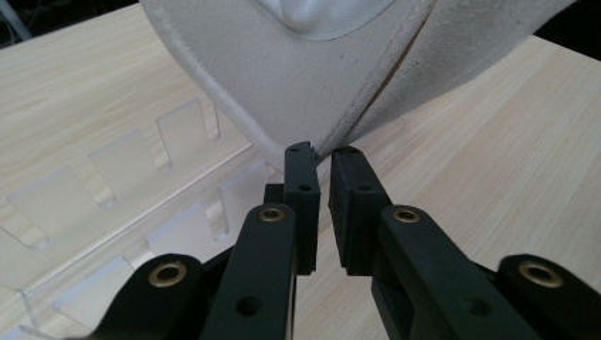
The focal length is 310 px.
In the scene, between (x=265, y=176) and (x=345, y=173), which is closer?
(x=345, y=173)

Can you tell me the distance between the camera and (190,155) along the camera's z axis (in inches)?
8.15

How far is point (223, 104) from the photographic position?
17.6cm

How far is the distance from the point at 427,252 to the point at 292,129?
104 mm

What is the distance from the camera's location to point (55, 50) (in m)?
0.32

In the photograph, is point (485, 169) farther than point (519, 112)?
No

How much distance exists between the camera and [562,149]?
255 millimetres

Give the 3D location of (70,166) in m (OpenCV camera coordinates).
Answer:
(-0.116, -0.001, 0.154)

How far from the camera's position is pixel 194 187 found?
222mm

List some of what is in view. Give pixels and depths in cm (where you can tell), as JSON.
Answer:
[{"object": "bag", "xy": [284, 78], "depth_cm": 17.0}, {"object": "clear acrylic rack", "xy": [107, 184]}]

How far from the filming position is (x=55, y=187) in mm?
155

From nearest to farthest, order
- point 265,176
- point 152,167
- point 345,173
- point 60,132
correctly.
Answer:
1. point 345,173
2. point 265,176
3. point 152,167
4. point 60,132

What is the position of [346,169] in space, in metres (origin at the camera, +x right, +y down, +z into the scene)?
(0.015, 0.000, 0.098)

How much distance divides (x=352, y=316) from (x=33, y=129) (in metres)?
0.29

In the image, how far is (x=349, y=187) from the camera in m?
0.09

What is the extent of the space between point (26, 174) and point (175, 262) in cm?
24.6

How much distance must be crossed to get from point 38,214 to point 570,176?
357 mm

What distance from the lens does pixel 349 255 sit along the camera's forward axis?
8.7 cm
